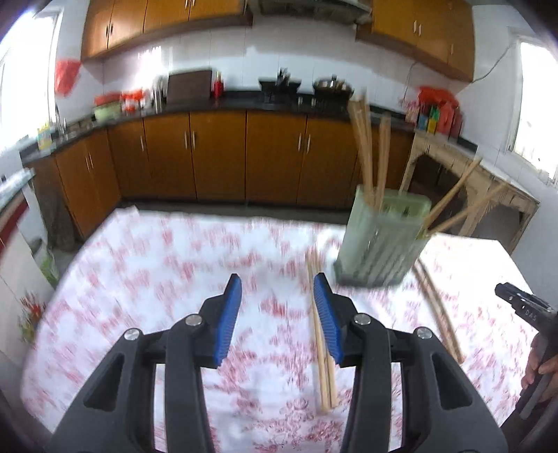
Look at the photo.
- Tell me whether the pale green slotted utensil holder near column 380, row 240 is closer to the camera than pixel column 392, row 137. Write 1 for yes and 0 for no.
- 1
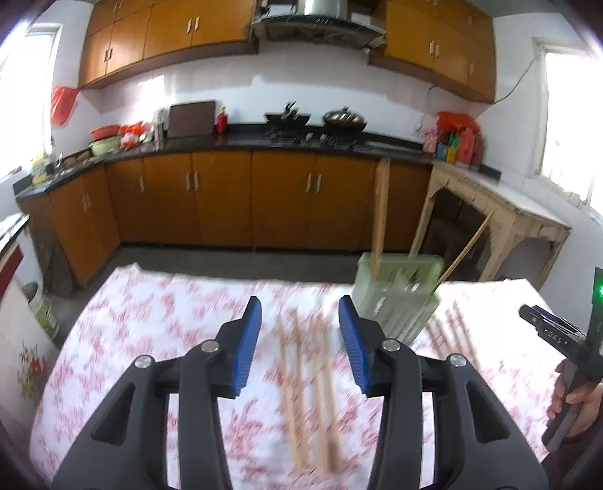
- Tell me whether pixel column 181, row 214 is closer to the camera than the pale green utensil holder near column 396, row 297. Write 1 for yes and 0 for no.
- 0
